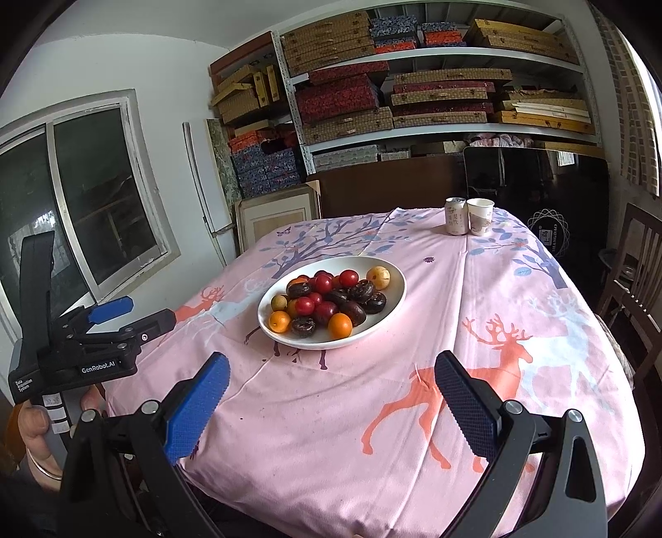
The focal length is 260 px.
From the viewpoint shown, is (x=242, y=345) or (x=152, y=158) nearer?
(x=242, y=345)

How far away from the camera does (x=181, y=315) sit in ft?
1.727

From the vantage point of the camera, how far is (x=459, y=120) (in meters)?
1.038

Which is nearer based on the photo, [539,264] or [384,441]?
[384,441]

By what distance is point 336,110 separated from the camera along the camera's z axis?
115.7 centimetres

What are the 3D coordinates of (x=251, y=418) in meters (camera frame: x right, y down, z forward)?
(-0.099, 0.166, 0.268)

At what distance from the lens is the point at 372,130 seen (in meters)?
1.229

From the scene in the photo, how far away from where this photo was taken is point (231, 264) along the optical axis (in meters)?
0.749

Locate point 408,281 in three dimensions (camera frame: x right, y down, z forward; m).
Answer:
(0.144, -0.002, 0.470)

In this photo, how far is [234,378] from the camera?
34.2 centimetres

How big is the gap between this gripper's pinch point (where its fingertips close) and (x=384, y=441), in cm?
15.7

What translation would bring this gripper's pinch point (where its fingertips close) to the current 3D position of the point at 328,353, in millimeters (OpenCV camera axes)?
(-7, 65, 227)

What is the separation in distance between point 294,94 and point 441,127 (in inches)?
34.97

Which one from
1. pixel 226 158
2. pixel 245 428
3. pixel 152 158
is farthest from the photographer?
pixel 226 158

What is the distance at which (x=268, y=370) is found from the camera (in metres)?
0.348

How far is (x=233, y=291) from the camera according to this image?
0.595m

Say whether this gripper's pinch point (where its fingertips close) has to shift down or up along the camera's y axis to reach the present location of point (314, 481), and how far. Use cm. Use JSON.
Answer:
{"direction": "down", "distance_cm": 14.8}

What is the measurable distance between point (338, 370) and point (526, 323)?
284mm

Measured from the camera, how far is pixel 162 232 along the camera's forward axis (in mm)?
1323

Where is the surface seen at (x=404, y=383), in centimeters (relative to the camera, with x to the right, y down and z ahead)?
(8.4, 11.9, 27.8)

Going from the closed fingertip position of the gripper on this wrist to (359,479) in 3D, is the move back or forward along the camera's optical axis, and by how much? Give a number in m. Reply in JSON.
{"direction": "forward", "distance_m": 0.050}

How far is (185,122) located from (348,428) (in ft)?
6.166

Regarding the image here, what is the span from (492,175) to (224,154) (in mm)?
1763

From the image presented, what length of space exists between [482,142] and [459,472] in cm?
150.8

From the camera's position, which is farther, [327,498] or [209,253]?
[209,253]

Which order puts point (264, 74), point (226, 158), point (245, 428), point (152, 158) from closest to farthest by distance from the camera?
point (245, 428)
point (152, 158)
point (264, 74)
point (226, 158)

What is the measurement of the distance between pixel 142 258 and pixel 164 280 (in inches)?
8.18
